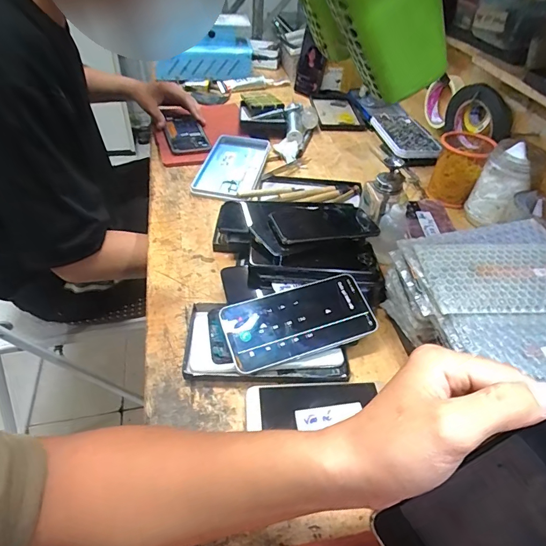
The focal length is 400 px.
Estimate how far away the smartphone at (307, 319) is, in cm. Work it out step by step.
Opposite edges: (226, 344), (366, 299)
True size across the view ≈ 16.3 cm
Size in pixels = √((366 − 226)² + (344 − 299)²) = 147 px
Distance = focal length × true size / size in pixels = 400 × 16.3 / 147 = 44.4 cm
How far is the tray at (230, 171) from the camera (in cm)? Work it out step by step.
Opposite edges: (191, 192), (268, 141)
True size across the view ≈ 16.7 cm
Size in pixels = √((268 − 191)² + (192 − 141)²) = 92 px
Distance = focal length × true size / size in pixels = 400 × 16.7 / 92 = 72.6 cm
